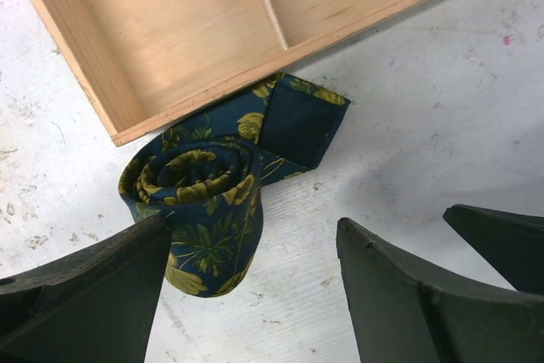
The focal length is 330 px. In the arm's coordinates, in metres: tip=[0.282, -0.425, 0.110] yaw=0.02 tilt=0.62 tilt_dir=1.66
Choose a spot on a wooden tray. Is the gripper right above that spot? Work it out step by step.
Wooden tray: pixel (162, 54)
Spot straight below the gripper: (253, 213)
Error right in the image ≈ -0.066 m
Error up in the image ≈ 0.082 m
Image right, in the arm's axes = (cos(yaw), sin(yaw)) = (cos(0.02), sin(0.02)) = (1.000, 0.020)
Image up, in the arm's axes = (-sin(yaw), cos(yaw)) = (-0.020, 1.000)
Move = error right * image right + error up * image up = -0.066 * (1.000, 0.020) + 0.082 * (-0.020, 1.000) = (-0.068, 0.081) m
New position = tip + move = (0.282, -0.425) + (-0.068, 0.081) = (0.214, -0.344) m
Length of the move = sqrt((-0.068)^2 + 0.081^2) = 0.106 m
Lined up (within 0.02 m)? 0.106 >= 0.02, so no
